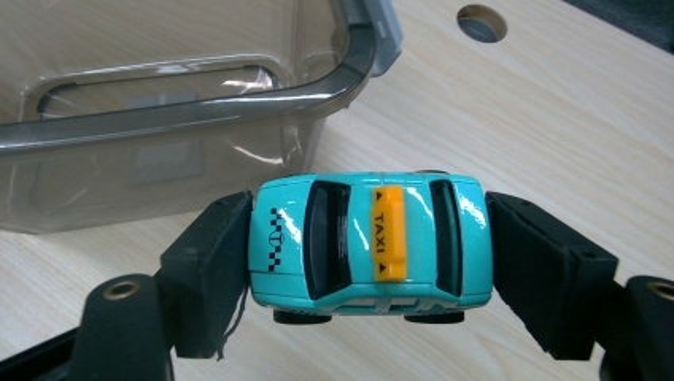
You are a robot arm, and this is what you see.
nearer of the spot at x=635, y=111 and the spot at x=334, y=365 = The spot at x=334, y=365
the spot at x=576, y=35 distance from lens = 336 mm
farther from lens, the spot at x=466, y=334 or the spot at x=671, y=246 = The spot at x=671, y=246
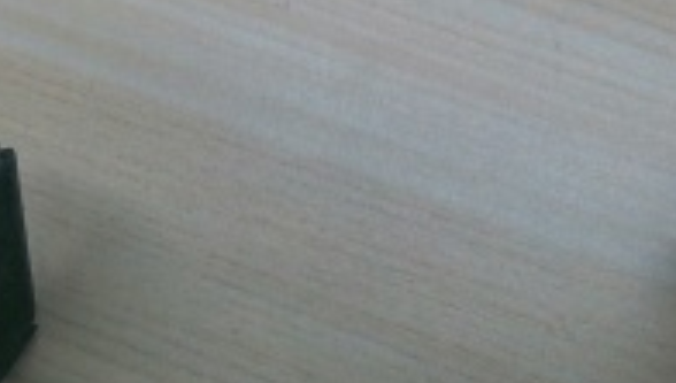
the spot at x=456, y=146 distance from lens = 108 mm
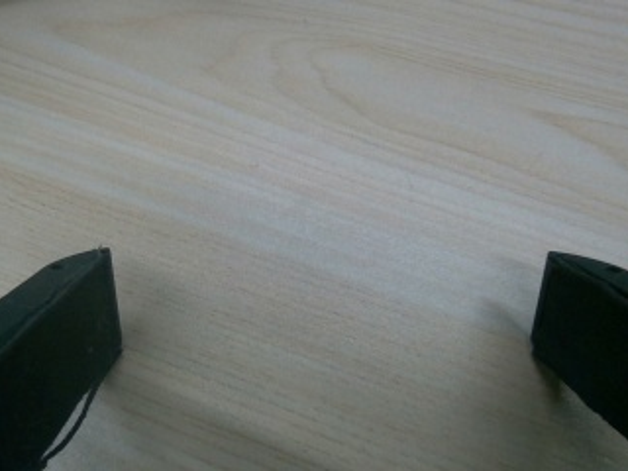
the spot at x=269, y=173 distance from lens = 117 mm
